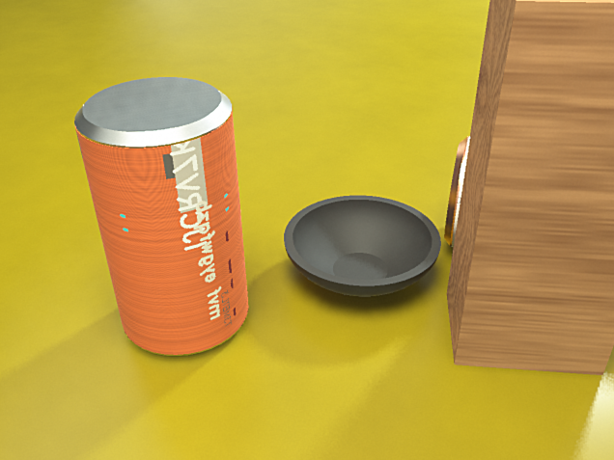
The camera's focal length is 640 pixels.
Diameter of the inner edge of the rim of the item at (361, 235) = 7.7 centimetres
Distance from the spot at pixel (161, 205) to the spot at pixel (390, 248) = 16.0 centimetres
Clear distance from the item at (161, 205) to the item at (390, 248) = 2.5 centimetres
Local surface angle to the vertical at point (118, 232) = 0 degrees
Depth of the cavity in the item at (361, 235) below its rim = 2.3 centimetres
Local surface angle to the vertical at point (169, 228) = 0 degrees
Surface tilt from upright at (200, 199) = 0 degrees
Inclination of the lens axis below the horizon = 35 degrees
